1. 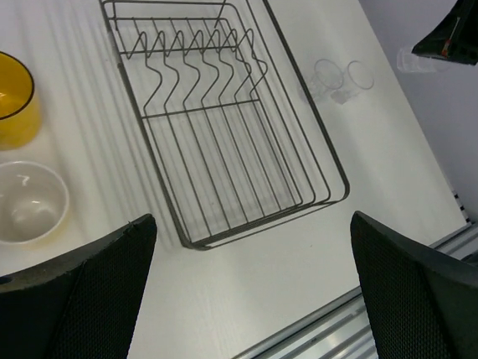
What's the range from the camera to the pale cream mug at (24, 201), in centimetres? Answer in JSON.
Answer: {"result_cm": 39.8}
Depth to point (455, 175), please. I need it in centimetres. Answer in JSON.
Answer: {"result_cm": 77.6}
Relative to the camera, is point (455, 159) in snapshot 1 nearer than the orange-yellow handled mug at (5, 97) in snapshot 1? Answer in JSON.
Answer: {"result": false}
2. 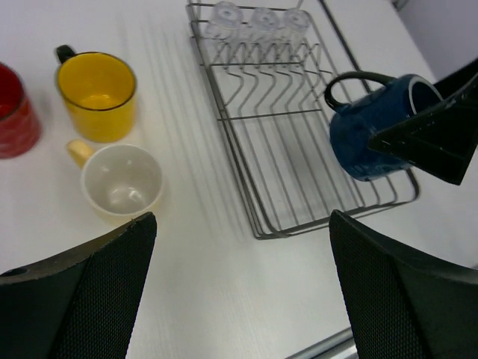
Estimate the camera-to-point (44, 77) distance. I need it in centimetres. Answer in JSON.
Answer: {"result_cm": 41.7}
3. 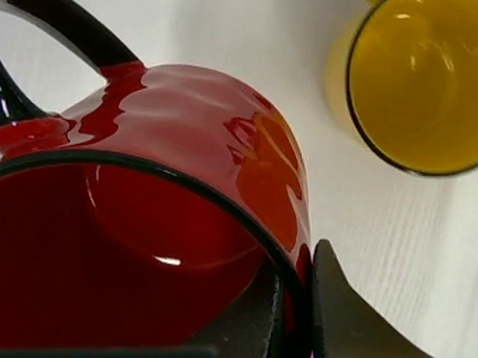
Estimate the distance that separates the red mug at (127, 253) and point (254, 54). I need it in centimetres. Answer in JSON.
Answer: {"result_cm": 16.3}
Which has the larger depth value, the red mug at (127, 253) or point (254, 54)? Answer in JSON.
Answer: {"result": "point (254, 54)"}
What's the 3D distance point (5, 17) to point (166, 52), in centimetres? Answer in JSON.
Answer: {"result_cm": 8.7}
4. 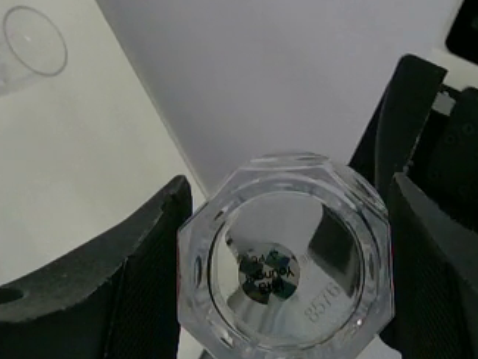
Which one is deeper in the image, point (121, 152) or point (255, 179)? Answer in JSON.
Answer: {"result": "point (121, 152)"}
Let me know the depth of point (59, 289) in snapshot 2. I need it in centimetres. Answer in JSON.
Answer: {"result_cm": 7.3}
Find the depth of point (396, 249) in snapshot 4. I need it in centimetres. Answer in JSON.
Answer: {"result_cm": 12.9}
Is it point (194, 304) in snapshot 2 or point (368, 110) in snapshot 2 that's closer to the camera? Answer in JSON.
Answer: {"result": "point (368, 110) in snapshot 2"}
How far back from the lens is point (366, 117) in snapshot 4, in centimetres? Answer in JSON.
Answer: {"result_cm": 71.4}
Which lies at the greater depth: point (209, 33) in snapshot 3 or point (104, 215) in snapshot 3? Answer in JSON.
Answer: {"result": "point (209, 33) in snapshot 3"}
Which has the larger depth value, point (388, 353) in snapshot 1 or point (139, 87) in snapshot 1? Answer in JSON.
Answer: {"result": "point (139, 87) in snapshot 1"}
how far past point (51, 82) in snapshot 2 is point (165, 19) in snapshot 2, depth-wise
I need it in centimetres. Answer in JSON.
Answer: {"result_cm": 11.1}
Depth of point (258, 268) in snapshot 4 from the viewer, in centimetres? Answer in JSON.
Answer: {"result_cm": 12.5}
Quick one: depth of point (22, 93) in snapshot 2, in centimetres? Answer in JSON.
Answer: {"result_cm": 31.7}
